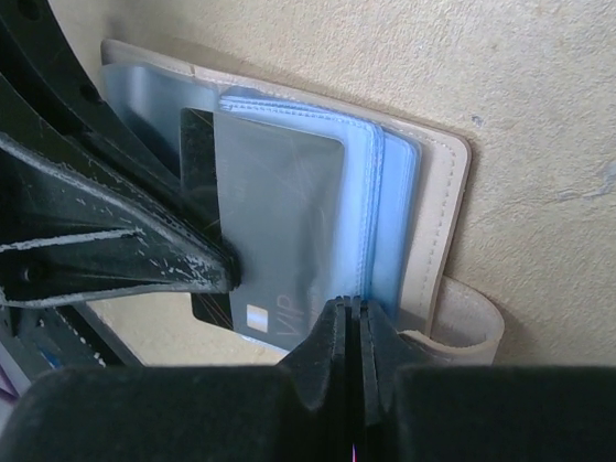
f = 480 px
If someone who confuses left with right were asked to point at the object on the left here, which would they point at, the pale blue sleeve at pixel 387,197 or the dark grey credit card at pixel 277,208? the pale blue sleeve
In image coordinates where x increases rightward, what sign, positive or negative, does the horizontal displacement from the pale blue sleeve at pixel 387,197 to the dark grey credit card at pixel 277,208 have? negative
